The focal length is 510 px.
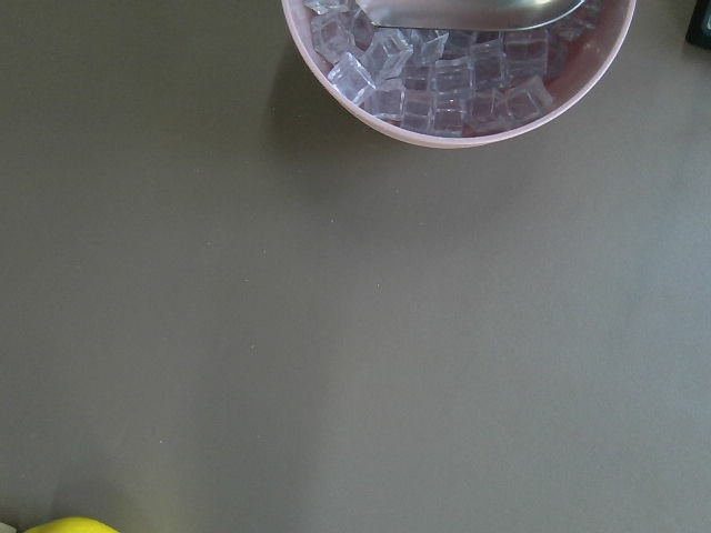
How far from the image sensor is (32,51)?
386 millimetres

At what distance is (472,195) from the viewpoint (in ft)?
1.233

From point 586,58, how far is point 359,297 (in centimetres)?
21.1

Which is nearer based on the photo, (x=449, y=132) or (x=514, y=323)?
(x=449, y=132)

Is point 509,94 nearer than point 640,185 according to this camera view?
Yes

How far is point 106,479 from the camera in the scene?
14.70 inches

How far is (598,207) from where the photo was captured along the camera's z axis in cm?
37.4

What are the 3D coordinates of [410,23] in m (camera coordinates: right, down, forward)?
(0.033, -0.146, 0.312)

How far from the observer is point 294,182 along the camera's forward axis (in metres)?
0.379

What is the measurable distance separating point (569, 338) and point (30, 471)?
1.327 feet

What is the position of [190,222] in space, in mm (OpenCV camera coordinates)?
(-123, -31, 379)

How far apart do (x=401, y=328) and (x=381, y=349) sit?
21 millimetres

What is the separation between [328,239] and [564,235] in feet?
0.565

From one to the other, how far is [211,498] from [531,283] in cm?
27.9

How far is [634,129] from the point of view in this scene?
375mm

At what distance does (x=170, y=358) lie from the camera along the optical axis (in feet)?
1.232

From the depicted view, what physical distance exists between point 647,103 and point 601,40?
0.355ft

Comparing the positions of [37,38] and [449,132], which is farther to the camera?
[37,38]

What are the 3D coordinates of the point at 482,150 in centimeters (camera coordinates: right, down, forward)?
(9.2, -8.4, 37.7)

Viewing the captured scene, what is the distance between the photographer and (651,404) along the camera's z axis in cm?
36.8

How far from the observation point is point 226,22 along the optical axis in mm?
384
